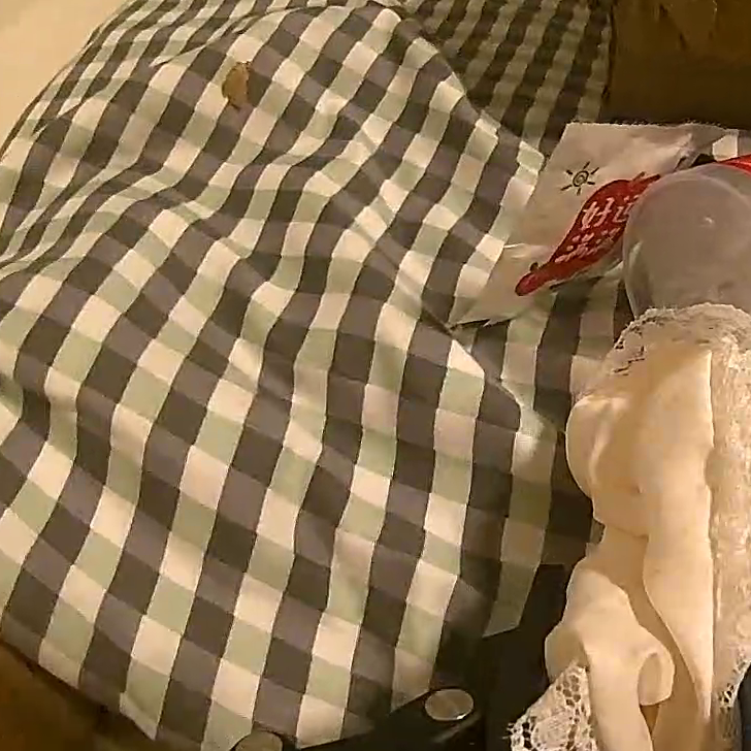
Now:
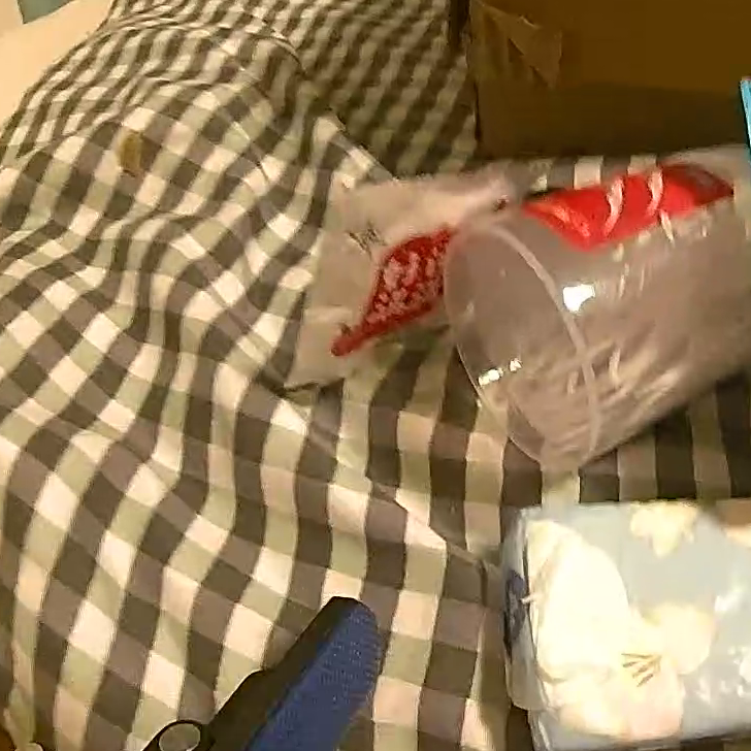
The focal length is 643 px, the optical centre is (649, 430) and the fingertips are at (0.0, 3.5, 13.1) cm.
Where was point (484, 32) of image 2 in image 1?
out of view
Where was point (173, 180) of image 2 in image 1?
[284, 117]
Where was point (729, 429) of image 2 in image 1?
out of view
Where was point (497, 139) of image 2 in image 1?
[623, 101]
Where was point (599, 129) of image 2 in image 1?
[712, 100]
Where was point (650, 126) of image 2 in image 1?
out of view
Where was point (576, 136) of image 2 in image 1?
[691, 104]
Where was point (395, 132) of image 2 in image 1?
[517, 86]
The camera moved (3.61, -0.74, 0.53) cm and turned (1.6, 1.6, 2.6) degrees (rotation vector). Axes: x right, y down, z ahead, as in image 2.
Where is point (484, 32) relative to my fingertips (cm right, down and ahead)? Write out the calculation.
Match in image 1: out of view, so can't triangulate
Estimated depth ≈ 18.0 cm
Right of the camera ≈ -5.5 cm
Down from the camera ≈ -13.3 cm
Offset = (right, down, depth) - fingertips = (-5.5, -13.3, 18.0) - (0.0, 3.5, 13.1) = (-5.5, -16.8, 4.9) cm
Between the fingers? no
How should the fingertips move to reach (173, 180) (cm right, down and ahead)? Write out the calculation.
Match in image 1: (284, 117)
Lens distortion: too large to triangulate
Estimated depth ≈ 15.1 cm
Right of the camera ≈ -15.1 cm
Down from the camera ≈ -8.0 cm
Offset = (right, down, depth) - fingertips = (-15.1, -8.0, 15.1) - (0.0, 3.5, 13.1) = (-15.1, -11.5, 2.0) cm
Between the fingers? no
